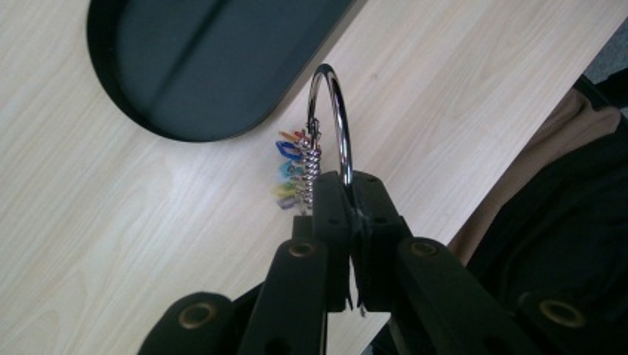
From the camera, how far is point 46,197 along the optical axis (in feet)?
0.89

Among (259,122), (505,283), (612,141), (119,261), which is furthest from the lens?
(612,141)

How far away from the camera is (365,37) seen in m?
0.28

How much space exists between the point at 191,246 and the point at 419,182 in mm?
213

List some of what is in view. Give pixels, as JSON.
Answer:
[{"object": "metal key ring", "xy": [333, 122]}]

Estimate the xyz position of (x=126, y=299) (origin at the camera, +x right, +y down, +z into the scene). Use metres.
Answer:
(-0.168, 0.109, 0.286)

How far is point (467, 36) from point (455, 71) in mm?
32

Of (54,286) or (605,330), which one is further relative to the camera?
(54,286)

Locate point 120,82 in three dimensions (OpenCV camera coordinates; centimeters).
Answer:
(-16.0, -7.9, 26.5)

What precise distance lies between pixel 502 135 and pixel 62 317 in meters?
0.43

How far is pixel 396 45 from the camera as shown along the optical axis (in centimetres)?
27.8

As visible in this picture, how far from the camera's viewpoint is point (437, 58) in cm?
28.2

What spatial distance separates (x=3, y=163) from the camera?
0.27 m

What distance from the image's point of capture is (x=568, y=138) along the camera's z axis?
34.7 cm

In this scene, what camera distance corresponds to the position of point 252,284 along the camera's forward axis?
293mm

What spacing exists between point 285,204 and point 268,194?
0.02 metres

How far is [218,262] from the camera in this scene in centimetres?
28.8

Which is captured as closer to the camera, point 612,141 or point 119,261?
point 119,261
